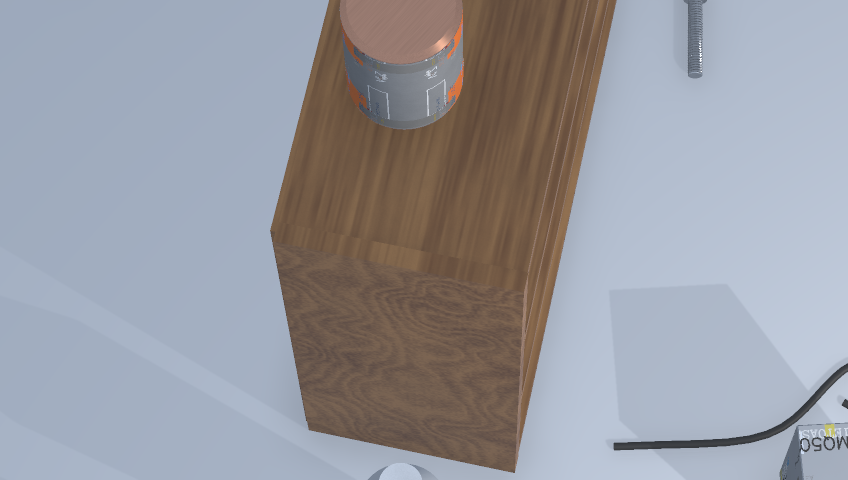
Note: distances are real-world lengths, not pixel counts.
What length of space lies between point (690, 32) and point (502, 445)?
39.1 centimetres

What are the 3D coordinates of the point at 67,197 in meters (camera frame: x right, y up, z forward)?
(-0.279, 0.033, 2.216)

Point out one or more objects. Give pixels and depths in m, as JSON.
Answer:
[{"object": "bolt", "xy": [695, 37], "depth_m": 2.240}]

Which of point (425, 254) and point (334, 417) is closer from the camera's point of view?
point (425, 254)

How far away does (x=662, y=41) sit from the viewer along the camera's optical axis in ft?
7.398

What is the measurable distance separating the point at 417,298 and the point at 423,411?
0.807 ft

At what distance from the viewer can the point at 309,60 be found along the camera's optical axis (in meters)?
2.254

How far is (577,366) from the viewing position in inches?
85.08

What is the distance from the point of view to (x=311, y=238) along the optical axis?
5.783 ft

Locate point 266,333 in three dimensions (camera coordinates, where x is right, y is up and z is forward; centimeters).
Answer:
(-12.1, -7.2, 217.4)

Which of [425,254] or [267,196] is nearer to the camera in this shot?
[425,254]

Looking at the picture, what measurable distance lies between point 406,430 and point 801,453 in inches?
11.55

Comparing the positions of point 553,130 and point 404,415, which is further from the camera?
point 404,415

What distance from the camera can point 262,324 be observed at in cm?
217.7

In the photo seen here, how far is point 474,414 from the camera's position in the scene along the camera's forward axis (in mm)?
2014

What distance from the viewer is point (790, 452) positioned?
205.7 centimetres

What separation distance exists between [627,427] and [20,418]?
462mm

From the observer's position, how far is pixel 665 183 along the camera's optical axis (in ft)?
7.259
